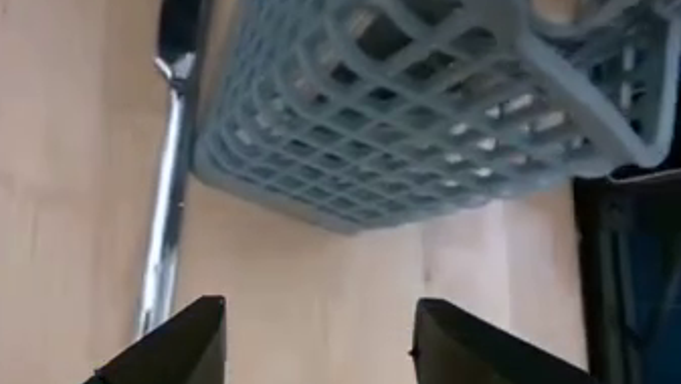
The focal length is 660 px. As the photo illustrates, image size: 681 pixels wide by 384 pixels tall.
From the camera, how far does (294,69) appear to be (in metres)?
0.169

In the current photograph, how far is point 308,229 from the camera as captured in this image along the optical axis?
26.9 centimetres

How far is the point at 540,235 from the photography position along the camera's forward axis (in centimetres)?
33.3

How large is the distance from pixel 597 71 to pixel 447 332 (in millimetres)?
108

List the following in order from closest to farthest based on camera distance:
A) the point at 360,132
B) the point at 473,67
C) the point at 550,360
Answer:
the point at 550,360 < the point at 473,67 < the point at 360,132

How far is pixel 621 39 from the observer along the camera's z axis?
0.541 feet

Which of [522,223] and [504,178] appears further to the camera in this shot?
[522,223]

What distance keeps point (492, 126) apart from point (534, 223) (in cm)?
17.9

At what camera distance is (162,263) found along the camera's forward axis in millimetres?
235

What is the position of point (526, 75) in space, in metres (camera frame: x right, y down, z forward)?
(0.037, -0.024, 0.143)

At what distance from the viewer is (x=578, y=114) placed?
0.152m

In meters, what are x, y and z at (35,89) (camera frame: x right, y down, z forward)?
(-0.111, -0.037, 0.225)

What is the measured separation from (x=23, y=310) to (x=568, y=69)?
0.587 feet

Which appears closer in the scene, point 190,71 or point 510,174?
point 510,174

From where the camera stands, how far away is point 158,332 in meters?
0.086

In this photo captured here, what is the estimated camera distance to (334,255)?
0.896 ft

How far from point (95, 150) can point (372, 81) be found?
12.6cm

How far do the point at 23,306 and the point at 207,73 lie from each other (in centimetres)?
11.5

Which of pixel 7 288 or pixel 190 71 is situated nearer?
pixel 7 288

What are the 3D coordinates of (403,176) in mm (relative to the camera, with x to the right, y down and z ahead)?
(18, -4, 202)

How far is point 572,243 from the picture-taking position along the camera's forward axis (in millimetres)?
342

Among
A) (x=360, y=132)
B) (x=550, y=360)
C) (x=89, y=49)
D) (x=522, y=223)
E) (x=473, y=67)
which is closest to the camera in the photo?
(x=550, y=360)

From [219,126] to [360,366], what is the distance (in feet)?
0.383
